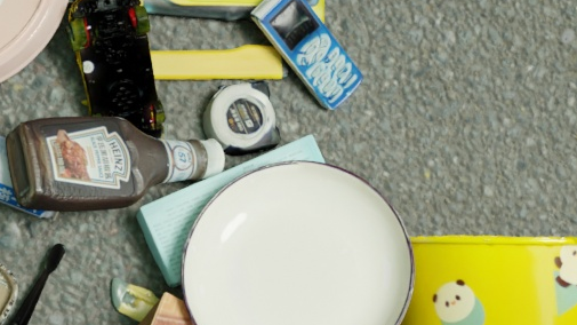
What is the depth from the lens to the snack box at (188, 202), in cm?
94.1
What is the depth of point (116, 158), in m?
0.88
